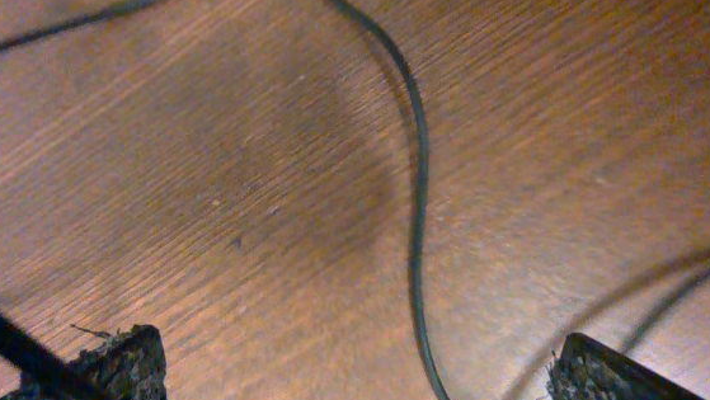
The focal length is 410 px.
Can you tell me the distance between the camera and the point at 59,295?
0.17 metres

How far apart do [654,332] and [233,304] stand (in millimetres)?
162

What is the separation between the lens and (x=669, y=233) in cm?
15.1

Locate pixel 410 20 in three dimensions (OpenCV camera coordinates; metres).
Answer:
(0.022, -0.071, 0.162)

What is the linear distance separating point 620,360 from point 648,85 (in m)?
0.12

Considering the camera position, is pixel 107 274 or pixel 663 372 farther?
pixel 107 274

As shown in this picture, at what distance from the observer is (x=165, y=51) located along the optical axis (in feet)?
0.56

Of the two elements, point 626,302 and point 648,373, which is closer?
point 648,373

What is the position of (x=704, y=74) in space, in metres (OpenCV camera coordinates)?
(0.132, -0.048, 0.151)

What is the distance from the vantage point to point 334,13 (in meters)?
0.17

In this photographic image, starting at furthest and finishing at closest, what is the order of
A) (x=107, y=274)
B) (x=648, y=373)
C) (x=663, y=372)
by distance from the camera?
(x=107, y=274) > (x=663, y=372) > (x=648, y=373)

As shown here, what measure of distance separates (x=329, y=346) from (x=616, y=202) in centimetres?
12.3

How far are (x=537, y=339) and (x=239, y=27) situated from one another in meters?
0.17

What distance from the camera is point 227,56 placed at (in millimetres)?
169

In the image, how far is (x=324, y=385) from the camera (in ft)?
0.53

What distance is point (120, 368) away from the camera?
7.9cm

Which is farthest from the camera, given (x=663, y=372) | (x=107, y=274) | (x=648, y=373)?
(x=107, y=274)

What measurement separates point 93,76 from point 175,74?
3.6cm

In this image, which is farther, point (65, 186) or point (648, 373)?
point (65, 186)

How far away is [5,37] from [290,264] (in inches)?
6.20

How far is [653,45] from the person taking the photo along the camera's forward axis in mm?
153

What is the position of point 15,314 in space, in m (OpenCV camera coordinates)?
(-0.143, 0.048, 0.176)

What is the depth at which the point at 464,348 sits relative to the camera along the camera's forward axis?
15.7 centimetres
